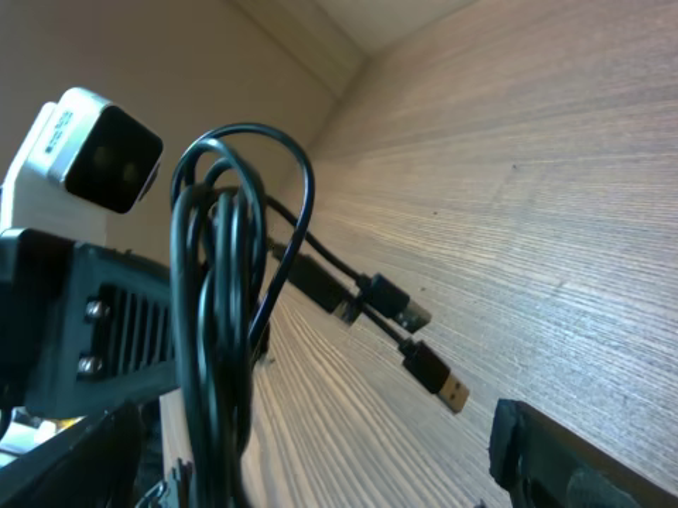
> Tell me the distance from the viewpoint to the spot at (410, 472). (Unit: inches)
11.7 inches
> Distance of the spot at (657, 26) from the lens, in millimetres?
342 millimetres
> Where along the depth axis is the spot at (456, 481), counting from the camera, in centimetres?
26.8 centimetres
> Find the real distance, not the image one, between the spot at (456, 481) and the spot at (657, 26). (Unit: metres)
0.351 metres
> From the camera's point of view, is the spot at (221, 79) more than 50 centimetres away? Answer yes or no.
yes
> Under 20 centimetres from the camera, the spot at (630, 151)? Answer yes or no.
no
